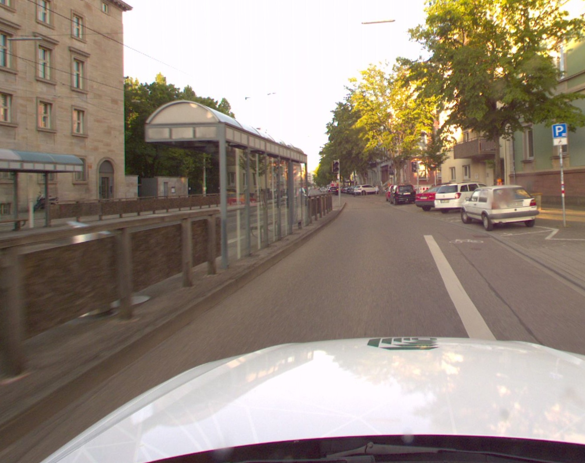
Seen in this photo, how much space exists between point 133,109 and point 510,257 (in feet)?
184

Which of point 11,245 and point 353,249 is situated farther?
point 353,249

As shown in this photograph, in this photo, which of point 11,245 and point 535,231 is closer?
point 11,245

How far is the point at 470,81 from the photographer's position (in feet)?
49.5

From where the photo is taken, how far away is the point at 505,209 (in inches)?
480

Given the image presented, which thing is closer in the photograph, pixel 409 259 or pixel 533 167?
pixel 409 259

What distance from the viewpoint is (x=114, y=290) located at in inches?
206

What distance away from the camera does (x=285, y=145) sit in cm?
1295

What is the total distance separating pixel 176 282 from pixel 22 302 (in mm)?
3253

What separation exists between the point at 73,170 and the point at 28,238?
17303 mm

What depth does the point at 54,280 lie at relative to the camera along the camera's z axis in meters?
4.48

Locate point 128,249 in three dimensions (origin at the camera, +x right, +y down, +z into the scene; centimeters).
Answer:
(-170, 16, 531)

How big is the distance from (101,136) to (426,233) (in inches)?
1536

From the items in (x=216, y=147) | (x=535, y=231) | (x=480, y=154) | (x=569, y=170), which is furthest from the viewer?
(x=480, y=154)

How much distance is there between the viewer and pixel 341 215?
22.9 meters

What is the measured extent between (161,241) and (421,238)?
783cm

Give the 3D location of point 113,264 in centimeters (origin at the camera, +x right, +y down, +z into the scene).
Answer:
(-180, 31, 522)

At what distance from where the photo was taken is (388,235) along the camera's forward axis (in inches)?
514

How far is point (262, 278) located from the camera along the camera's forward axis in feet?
25.8

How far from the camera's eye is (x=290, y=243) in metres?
11.1

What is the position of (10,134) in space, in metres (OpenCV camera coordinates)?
(-19.53, -7.18, 35.92)

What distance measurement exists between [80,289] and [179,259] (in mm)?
1696

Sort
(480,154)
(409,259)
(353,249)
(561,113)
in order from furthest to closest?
(480,154) → (561,113) → (353,249) → (409,259)
